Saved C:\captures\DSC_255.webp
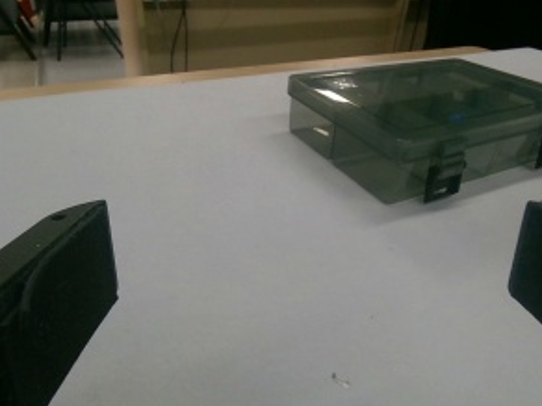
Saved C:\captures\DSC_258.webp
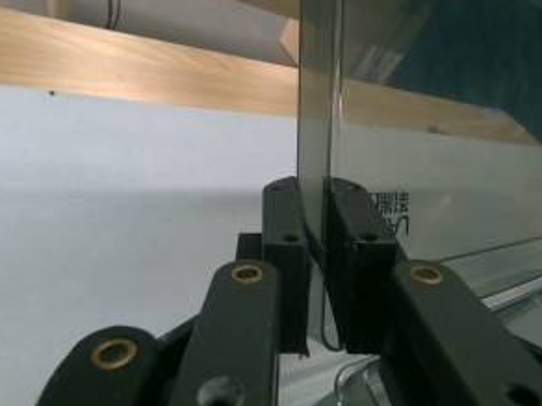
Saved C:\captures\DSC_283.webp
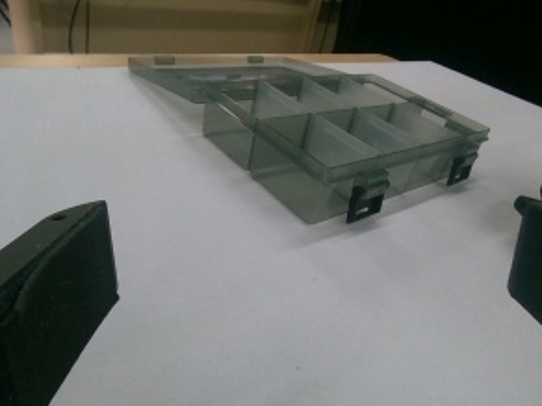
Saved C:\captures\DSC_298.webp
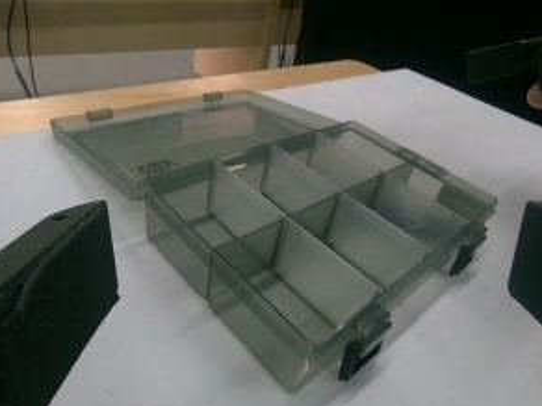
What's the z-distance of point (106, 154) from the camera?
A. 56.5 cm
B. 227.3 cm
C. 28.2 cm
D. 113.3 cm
C.
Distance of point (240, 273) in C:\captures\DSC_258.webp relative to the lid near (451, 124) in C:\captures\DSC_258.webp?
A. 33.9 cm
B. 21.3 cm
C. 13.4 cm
C.
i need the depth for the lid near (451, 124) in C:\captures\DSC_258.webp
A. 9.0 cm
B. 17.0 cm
B.
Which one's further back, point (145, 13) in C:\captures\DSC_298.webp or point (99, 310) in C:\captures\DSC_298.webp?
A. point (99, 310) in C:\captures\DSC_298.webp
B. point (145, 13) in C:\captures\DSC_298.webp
B.
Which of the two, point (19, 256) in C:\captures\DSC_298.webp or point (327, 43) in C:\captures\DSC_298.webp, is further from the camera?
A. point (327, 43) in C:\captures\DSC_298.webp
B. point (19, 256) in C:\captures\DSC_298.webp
A.
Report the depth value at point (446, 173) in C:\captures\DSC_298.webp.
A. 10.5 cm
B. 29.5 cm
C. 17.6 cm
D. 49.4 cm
B.
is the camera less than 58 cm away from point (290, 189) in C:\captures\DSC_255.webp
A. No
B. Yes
B.
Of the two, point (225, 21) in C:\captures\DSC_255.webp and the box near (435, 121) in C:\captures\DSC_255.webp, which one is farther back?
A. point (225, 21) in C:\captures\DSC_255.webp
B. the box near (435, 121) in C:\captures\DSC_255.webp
A.
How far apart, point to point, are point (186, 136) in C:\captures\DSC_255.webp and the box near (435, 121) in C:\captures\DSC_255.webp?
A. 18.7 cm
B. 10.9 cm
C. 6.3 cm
A.
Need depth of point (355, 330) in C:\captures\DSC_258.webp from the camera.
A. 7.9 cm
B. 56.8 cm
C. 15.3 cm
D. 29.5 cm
A.
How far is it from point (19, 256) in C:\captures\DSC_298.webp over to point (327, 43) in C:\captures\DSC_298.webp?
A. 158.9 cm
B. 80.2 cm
A.
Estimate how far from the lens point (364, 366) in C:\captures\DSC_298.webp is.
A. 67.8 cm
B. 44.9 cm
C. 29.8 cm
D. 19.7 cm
D.
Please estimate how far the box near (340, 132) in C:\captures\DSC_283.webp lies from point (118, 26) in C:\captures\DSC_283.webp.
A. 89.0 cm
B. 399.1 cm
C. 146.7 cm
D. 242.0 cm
C.
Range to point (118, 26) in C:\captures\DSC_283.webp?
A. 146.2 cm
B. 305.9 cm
A.
